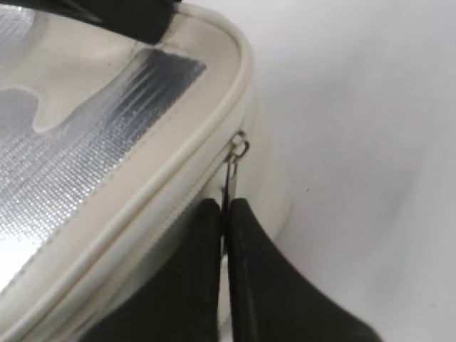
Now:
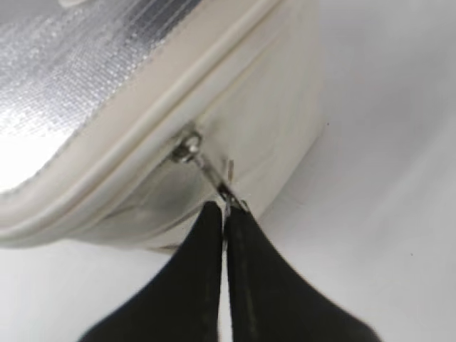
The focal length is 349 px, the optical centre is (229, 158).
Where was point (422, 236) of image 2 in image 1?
out of view
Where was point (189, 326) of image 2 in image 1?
on the gripper
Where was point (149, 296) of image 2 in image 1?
on the gripper
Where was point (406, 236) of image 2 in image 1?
out of view
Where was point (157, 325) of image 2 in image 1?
on the gripper
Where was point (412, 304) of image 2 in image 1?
out of view
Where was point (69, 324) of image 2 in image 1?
out of view
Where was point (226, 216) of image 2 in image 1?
on the gripper
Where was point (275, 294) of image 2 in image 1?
on the gripper
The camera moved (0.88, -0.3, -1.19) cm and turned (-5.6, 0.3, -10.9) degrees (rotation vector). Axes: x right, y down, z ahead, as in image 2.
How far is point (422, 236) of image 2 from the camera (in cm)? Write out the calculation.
Same point in image 1: out of view, so can't triangulate
Depth ≈ 17.6 cm
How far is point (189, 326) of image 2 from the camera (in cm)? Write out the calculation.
Same point in image 1: it moves with the camera, so can't triangulate
Depth ≈ 5.8 cm
